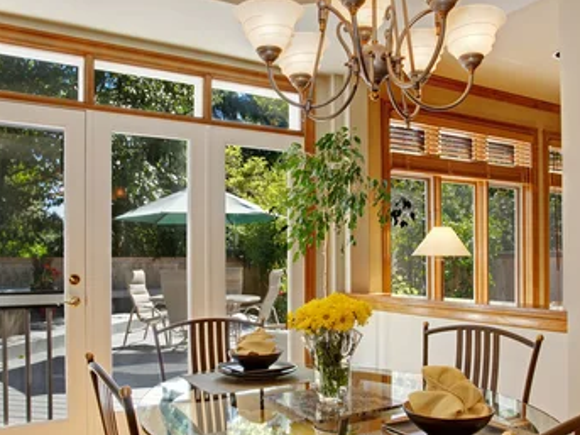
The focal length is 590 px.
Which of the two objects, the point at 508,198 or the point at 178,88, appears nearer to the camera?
the point at 178,88

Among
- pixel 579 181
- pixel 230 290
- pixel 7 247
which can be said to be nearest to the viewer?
pixel 579 181

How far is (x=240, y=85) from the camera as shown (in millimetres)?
4110

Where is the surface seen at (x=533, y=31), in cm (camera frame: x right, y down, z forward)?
(161, -123, 395)

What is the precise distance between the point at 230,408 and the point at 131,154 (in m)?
2.18

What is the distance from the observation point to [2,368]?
3.30 metres

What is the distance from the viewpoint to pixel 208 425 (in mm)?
1777

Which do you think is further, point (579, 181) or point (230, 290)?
point (230, 290)

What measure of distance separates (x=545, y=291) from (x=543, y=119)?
172 cm

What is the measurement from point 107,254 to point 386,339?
1.86 meters

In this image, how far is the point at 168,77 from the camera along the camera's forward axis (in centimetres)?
388

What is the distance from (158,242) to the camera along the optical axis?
374 centimetres

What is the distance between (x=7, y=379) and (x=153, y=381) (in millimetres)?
823

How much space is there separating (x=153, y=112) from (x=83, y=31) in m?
0.60

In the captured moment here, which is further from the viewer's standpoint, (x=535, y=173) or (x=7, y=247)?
(x=535, y=173)

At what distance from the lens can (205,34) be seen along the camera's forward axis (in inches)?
143

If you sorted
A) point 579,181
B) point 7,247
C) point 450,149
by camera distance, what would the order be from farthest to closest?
point 450,149
point 7,247
point 579,181

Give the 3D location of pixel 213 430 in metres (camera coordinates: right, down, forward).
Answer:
(-0.23, 0.64, 1.72)

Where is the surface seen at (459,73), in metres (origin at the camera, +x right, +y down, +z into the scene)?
(1.37, -1.15, 4.80)

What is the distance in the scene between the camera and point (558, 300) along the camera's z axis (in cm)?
612

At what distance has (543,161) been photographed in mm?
5878

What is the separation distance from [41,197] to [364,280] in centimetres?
224

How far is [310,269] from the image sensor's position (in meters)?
4.26
